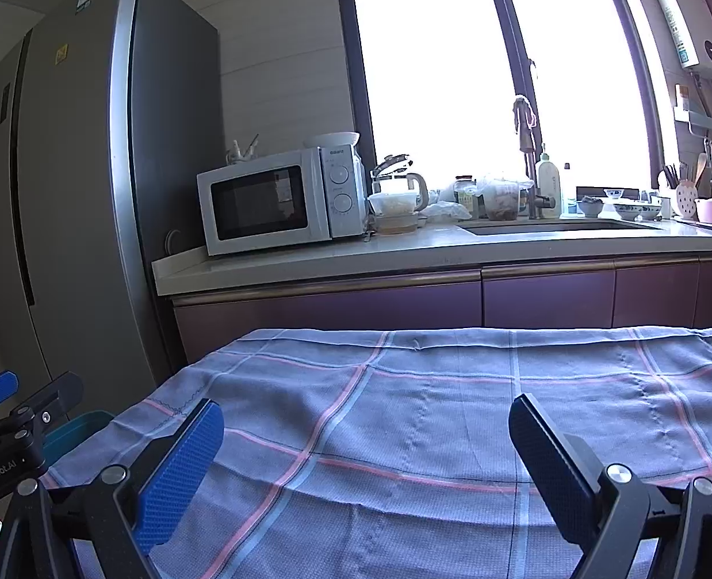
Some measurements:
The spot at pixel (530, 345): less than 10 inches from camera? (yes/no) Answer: no
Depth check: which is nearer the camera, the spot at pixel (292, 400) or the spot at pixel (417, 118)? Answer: the spot at pixel (292, 400)
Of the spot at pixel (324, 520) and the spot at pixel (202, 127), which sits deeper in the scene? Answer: the spot at pixel (202, 127)
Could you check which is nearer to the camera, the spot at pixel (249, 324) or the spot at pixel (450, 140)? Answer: the spot at pixel (249, 324)
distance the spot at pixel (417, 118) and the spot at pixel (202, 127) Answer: 31.4 inches
